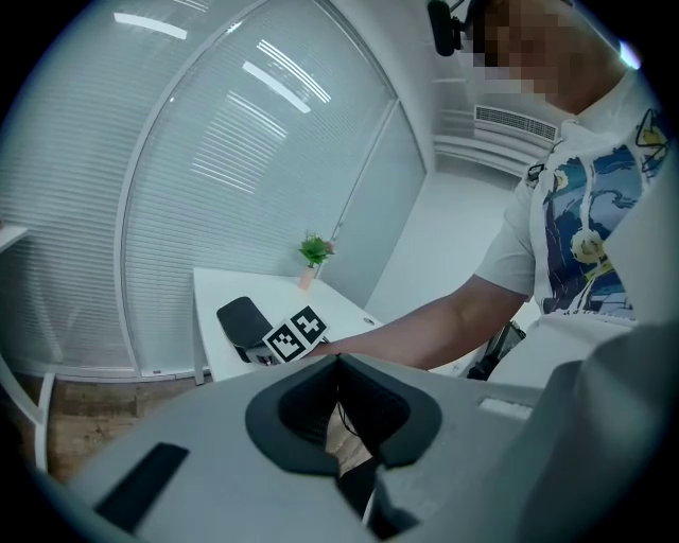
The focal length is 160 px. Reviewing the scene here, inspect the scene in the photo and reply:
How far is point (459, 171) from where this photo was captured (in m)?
1.73

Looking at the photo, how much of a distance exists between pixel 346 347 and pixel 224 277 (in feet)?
2.10

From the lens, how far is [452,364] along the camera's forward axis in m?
1.54

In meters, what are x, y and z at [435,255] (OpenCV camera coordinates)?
(1.180, -0.208, 1.813)

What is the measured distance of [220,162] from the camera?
48.5cm

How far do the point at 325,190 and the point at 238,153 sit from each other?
1.725 feet

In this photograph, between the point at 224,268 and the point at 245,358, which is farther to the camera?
the point at 224,268

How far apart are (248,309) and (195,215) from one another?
473 millimetres

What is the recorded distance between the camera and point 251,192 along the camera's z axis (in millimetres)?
639

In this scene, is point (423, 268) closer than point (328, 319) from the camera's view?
No

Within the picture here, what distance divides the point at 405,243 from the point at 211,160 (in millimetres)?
2035

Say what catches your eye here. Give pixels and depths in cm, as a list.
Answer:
- mat (241, 317): 41.0 cm

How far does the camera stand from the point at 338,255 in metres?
1.26

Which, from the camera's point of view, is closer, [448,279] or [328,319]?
[328,319]

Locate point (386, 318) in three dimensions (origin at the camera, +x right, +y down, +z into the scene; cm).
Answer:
(61.0, 62.0, 202.0)

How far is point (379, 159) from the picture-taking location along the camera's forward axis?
1.12 m

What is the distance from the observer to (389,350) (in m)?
0.24

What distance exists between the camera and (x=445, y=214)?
1.79 meters
